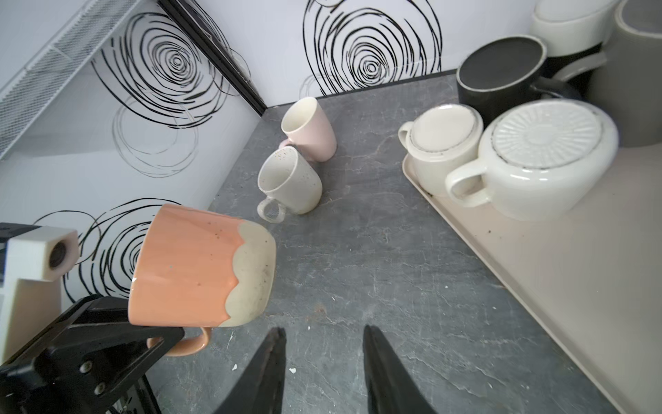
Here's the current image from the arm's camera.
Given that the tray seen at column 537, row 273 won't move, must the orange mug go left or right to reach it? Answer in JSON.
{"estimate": "right"}
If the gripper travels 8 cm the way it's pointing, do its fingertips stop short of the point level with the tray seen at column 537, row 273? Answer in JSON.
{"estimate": true}
